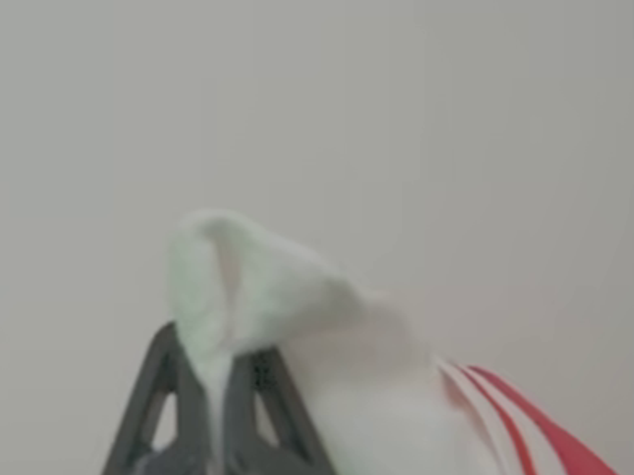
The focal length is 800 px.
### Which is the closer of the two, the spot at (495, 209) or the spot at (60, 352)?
The spot at (60, 352).

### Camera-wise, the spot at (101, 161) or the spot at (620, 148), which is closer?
The spot at (101, 161).

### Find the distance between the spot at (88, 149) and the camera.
Approximately 0.355 metres.

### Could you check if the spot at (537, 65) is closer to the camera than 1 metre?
Yes.

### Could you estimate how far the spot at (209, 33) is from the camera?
Approximately 0.368 metres.

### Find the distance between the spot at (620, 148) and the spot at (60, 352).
Approximately 0.290 metres.

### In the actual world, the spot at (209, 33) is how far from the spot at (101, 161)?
Approximately 0.078 metres.

